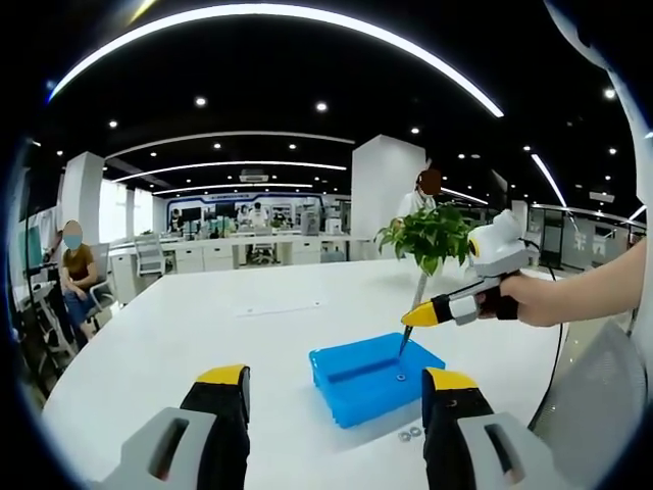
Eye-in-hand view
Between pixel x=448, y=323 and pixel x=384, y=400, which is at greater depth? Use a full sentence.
Seen from the camera, of pixel x=448, y=323 and pixel x=384, y=400 the further one is pixel x=448, y=323.
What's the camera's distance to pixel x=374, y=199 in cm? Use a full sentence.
Pixel x=374, y=199 lies at roughly 325.0 centimeters from the camera.
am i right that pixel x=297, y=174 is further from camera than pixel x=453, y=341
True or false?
true
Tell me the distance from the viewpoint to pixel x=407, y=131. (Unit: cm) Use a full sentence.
Seen from the camera, pixel x=407, y=131 lies at a depth of 300.9 centimeters.
